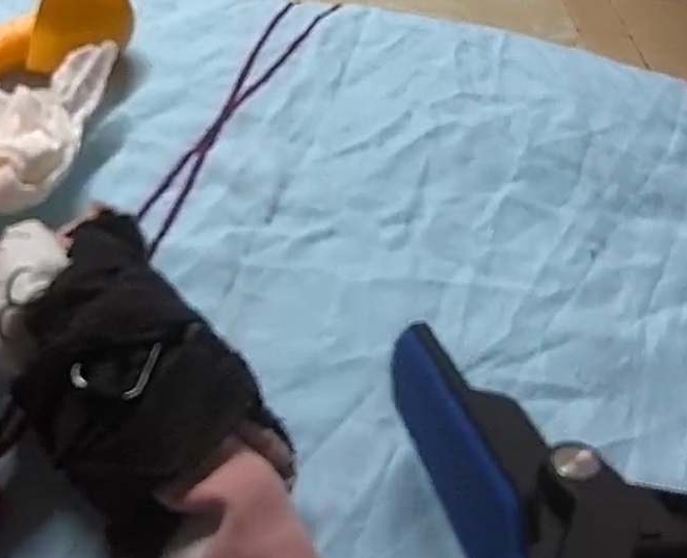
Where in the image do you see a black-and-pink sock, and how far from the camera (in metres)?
(160, 422), 0.092 metres

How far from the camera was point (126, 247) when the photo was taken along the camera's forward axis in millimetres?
115

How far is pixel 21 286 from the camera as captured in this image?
0.329 ft

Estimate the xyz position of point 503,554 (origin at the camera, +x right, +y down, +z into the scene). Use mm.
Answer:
(22, 36, 76)

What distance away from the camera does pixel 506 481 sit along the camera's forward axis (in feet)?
0.271

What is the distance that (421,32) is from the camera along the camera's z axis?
0.210m

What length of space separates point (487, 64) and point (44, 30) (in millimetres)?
144

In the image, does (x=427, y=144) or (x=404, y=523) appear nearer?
(x=404, y=523)

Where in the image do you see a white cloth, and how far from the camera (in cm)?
[5,132], 14.9 cm

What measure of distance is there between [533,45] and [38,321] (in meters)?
0.188

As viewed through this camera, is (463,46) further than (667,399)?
Yes

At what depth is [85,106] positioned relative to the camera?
162mm

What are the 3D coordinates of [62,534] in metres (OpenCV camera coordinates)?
(-0.053, 0.054, 0.114)

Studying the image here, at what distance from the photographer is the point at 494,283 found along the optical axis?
0.528 feet

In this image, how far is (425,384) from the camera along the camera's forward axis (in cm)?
10.9

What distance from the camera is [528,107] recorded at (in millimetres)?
194

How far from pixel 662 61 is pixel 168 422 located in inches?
69.98

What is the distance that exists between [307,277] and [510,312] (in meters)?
0.052

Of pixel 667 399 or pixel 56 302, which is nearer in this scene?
pixel 56 302
